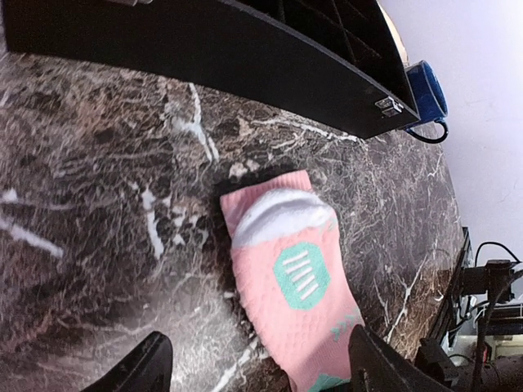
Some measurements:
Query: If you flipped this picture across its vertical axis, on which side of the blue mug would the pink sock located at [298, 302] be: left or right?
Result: Right.
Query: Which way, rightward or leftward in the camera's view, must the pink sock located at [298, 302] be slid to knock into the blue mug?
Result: Rightward.
